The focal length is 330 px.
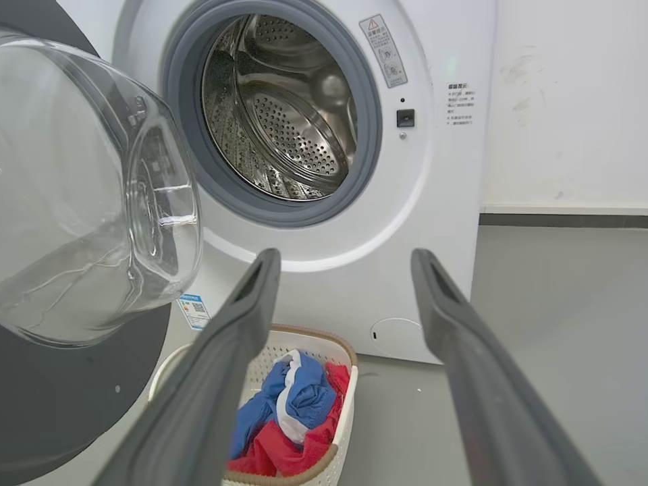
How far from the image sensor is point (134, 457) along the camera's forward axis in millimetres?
55

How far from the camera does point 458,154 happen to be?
401 mm

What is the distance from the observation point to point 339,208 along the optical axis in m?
0.517

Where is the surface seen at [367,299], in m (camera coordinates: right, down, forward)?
(0.076, 0.098, 0.581)

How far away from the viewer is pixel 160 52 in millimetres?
478

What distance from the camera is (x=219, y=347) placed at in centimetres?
7.6

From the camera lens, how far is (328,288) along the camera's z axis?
0.594m

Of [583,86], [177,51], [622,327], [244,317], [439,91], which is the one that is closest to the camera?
[244,317]

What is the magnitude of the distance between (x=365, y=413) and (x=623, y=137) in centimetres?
94.9

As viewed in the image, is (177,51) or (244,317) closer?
(244,317)

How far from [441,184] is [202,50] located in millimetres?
393

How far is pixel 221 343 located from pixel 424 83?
15.69 inches

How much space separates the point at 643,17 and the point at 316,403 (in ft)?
3.504

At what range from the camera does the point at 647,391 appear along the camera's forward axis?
0.535 m

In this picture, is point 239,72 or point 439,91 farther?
point 239,72

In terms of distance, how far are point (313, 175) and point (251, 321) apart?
2.752ft

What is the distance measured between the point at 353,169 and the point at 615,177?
2.855ft

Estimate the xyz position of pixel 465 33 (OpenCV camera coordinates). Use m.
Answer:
(0.147, -0.220, 0.334)

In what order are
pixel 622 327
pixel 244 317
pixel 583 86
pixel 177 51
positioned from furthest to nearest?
pixel 583 86
pixel 622 327
pixel 177 51
pixel 244 317

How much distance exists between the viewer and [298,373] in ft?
1.622

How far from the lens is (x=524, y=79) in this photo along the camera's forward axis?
0.818 metres

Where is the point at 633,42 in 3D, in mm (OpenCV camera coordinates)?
(726, -470, 707)

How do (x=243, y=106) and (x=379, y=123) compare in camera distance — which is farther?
(x=243, y=106)
